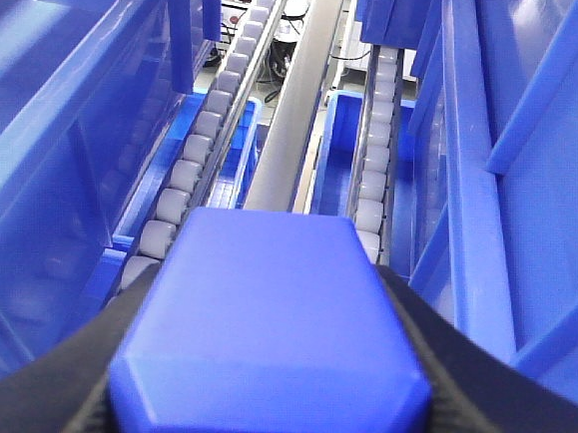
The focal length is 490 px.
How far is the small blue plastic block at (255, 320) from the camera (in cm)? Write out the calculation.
Physical size ≈ 4.3 cm
Edges: (135, 320), (397, 320)
Size in the image = 397 − 135 = 262 px
Distance from the camera = focal length × physical size / size in the image = 490 × 4.3 / 262 = 8.0 cm
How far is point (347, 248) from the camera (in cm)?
10.1
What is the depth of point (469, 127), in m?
0.253
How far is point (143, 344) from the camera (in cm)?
7.2
